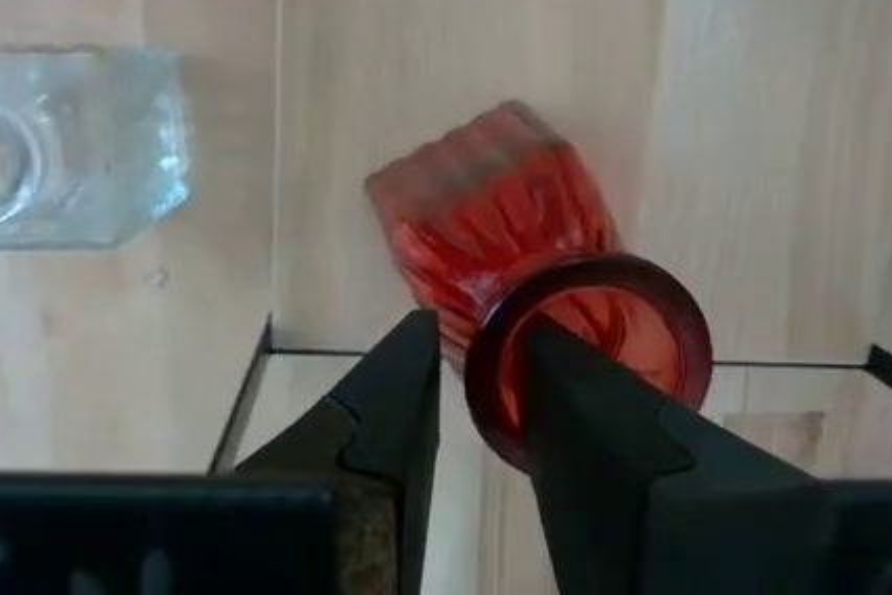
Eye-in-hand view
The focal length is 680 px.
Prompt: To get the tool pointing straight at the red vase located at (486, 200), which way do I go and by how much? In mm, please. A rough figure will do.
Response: Correction is 3 millimetres right and 13 millimetres up.

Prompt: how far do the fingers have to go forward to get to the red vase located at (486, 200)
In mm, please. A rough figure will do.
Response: Something like 35 millimetres.

